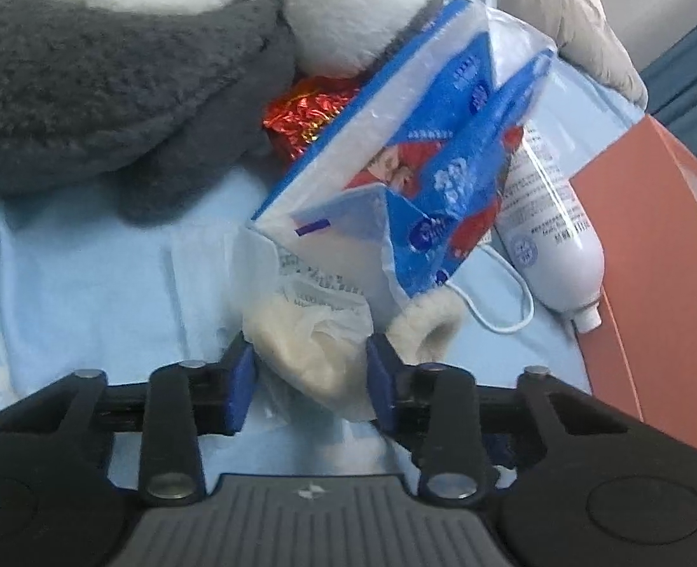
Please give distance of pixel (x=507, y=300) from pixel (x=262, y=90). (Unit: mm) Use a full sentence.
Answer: From pixel (x=507, y=300) to pixel (x=262, y=90) it is 186 millimeters.
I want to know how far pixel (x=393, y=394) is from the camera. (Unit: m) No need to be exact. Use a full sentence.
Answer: The estimated depth of pixel (x=393, y=394) from the camera is 0.11 meters.
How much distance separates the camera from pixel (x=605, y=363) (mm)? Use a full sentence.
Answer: The camera sees pixel (x=605, y=363) at a depth of 285 millimeters.
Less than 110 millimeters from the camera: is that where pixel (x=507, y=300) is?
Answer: No
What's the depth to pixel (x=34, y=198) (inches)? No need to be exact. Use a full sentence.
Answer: Looking through the camera, pixel (x=34, y=198) is about 6 inches away.
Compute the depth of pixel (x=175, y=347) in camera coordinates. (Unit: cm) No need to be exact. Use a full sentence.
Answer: In this image, the depth of pixel (x=175, y=347) is roughly 16 centimeters.
